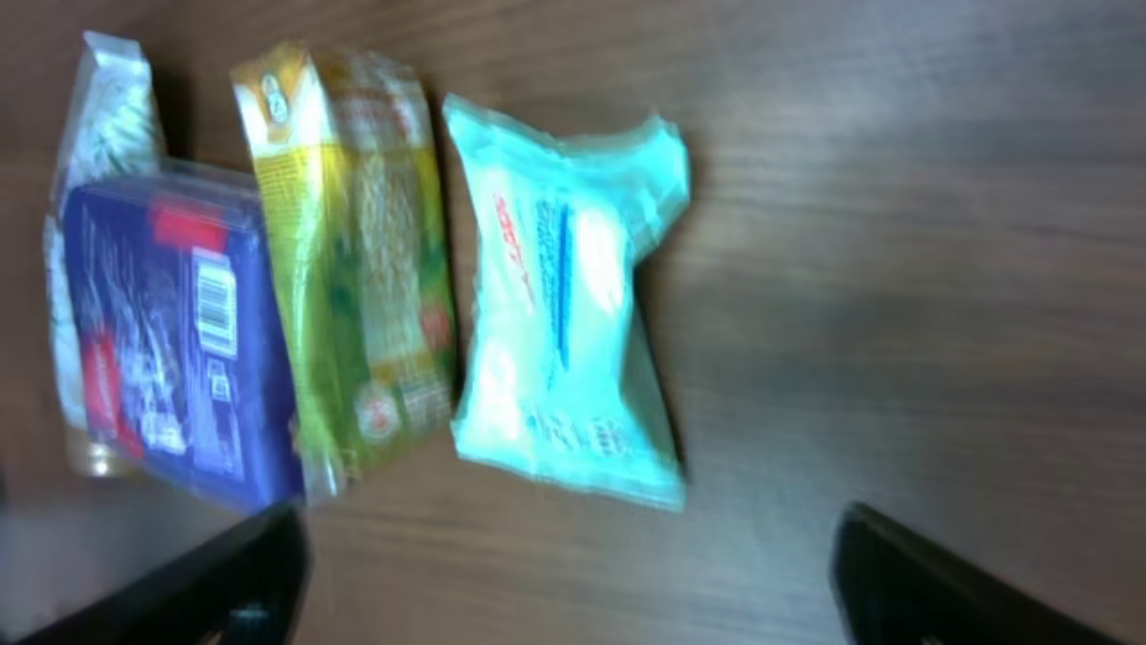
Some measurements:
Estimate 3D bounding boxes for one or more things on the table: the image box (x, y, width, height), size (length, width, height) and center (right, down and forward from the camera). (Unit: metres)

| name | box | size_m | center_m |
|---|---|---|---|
| green yellow packet | [233, 43, 224, 451] | [0.147, 0.039, 0.064] | [-0.073, -0.018, 0.210] |
| light blue packet | [444, 95, 245, 414] | [0.134, 0.081, 0.038] | [-0.003, -0.002, 0.195] |

